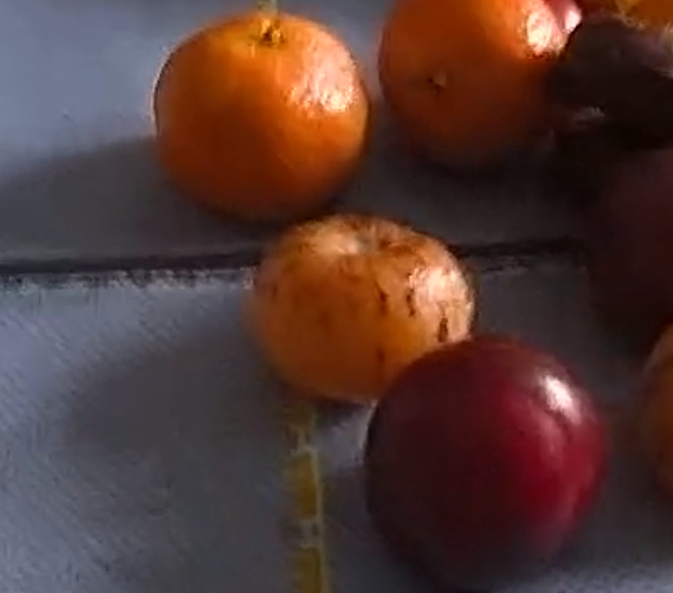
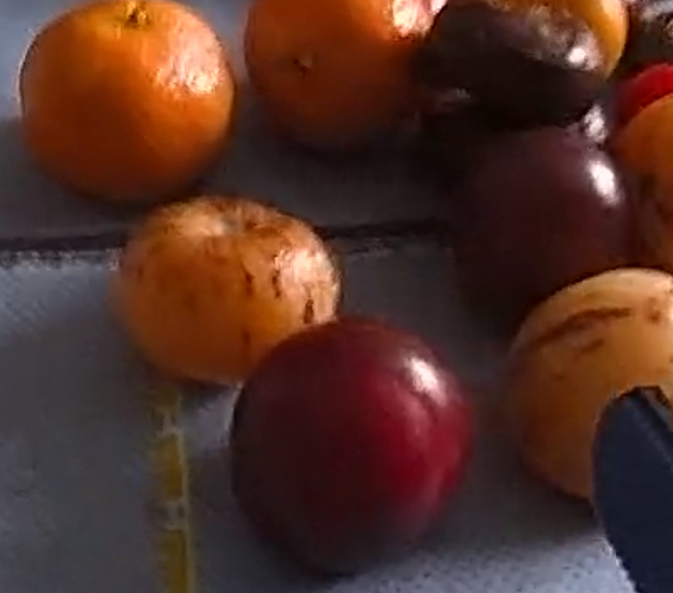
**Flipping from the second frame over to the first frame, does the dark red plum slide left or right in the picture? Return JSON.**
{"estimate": "right"}

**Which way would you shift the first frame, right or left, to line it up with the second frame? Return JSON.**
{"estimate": "left"}

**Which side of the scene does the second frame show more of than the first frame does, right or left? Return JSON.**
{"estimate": "right"}

